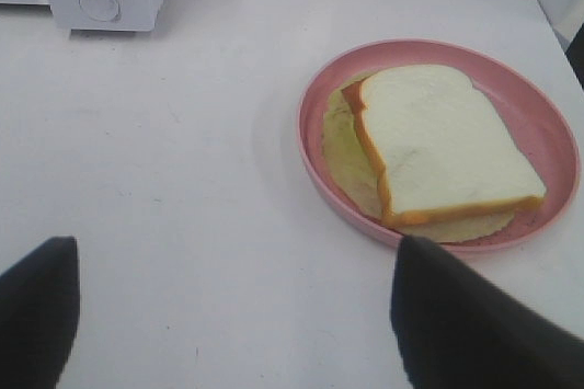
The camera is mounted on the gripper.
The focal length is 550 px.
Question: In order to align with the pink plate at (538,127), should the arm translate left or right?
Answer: right

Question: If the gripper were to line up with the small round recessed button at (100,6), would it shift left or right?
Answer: left

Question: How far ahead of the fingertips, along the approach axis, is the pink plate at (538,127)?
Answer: 30.8 cm

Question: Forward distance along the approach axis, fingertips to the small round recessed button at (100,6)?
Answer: 40.7 cm

